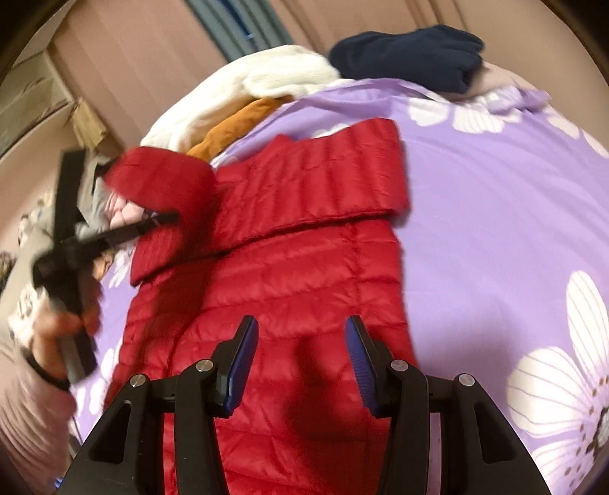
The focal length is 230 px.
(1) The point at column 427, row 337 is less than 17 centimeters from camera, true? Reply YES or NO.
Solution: YES.
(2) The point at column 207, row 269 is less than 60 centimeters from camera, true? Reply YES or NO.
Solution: YES.
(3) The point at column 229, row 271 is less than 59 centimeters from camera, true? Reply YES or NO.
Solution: YES.
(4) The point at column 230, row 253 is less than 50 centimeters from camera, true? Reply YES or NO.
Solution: YES.
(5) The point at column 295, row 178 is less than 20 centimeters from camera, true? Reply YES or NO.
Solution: NO.
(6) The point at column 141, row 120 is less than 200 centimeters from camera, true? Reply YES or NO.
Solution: YES.
